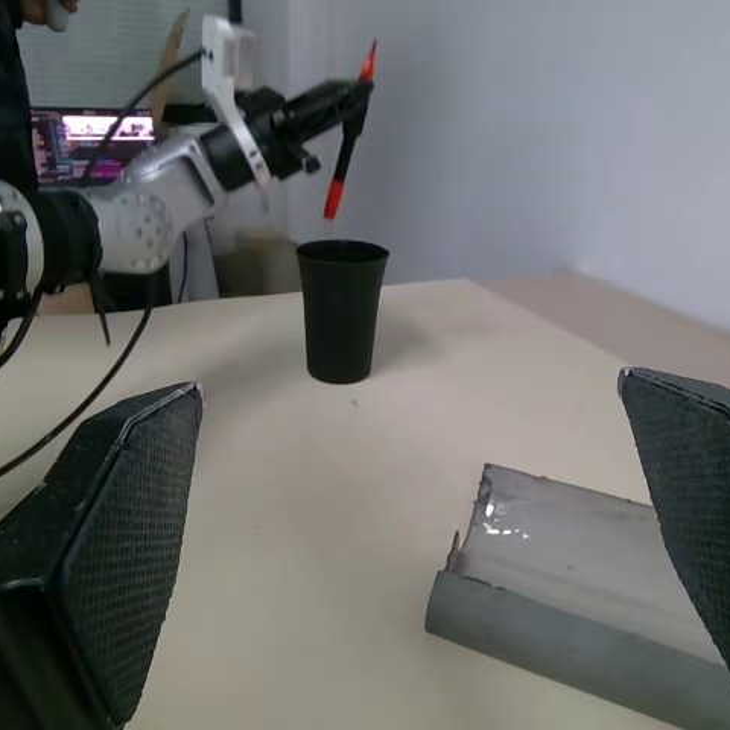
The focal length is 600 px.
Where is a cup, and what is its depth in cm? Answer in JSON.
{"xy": [338, 312], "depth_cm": 51.2}
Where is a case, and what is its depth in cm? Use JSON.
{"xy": [590, 603], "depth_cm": 32.4}
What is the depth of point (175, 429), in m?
0.089
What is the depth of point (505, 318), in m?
0.757
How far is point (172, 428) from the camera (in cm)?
8.8
